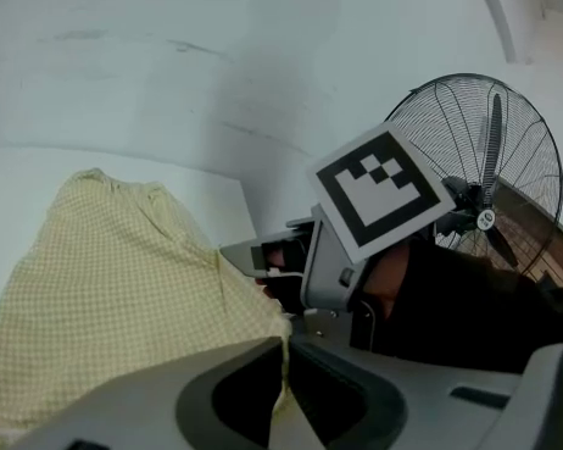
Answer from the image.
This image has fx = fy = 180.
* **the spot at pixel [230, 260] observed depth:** 16.6 centimeters
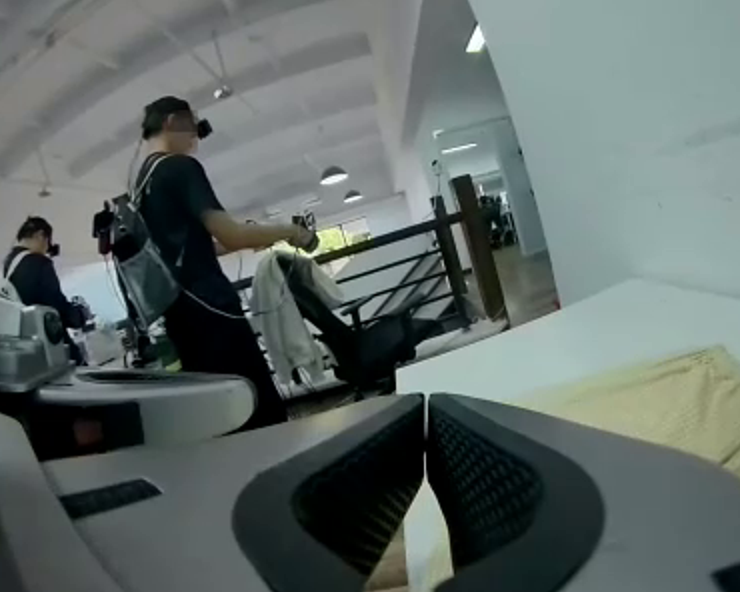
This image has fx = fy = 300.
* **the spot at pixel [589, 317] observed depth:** 52.0 centimeters
